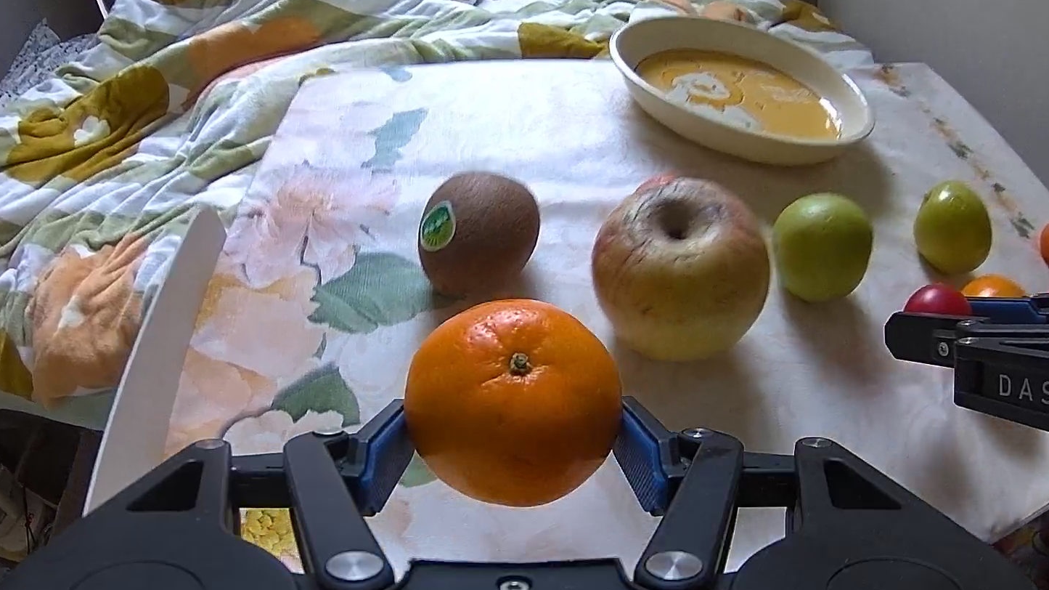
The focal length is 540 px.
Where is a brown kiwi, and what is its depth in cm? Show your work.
Position in the image: (480, 232)
Opposite edges: (417, 231), (537, 242)
Apparent size = √((537 - 417)² + (242 - 231)²) = 121 px
Real size ≈ 5.1 cm
Depth = focal length × real size / apparent size = 540 × 5.1 / 121 = 22.8 cm
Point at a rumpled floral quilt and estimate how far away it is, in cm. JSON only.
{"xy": [152, 85], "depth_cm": 70.0}
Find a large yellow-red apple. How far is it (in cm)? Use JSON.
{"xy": [682, 268], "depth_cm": 17.7}
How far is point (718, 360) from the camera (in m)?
0.214
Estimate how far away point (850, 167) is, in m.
0.312
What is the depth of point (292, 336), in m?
0.222
